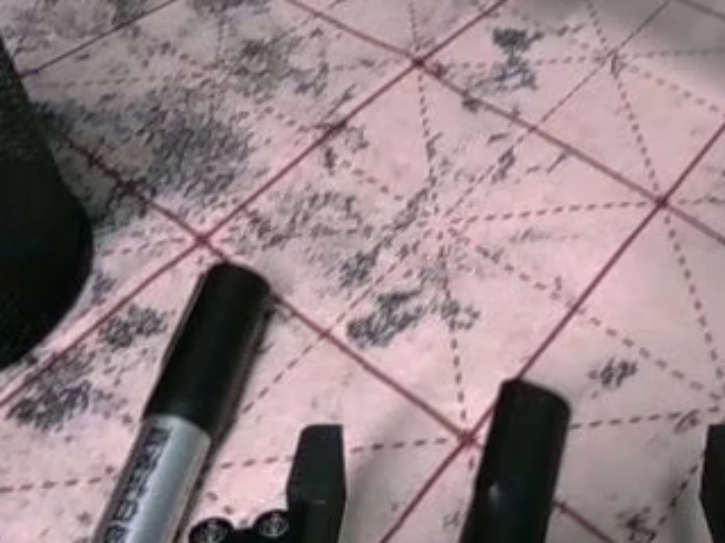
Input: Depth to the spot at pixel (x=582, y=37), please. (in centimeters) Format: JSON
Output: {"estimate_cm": 32.8}
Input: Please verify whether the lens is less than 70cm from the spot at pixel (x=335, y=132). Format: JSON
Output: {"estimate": true}
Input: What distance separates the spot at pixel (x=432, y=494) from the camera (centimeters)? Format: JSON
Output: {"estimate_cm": 22.8}
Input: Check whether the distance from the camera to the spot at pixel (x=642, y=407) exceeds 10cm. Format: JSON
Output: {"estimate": true}
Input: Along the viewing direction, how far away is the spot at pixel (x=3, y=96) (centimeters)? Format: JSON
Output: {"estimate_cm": 22.4}
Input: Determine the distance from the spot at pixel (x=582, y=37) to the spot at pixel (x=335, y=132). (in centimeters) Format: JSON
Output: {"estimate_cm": 10.5}
